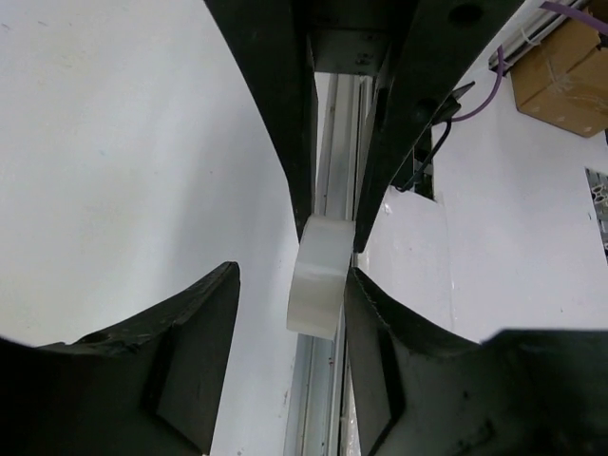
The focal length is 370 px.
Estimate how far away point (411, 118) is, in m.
0.114
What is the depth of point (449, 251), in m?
0.546
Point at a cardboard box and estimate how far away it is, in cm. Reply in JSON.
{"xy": [562, 66], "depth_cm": 65.0}
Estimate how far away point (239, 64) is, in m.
0.102
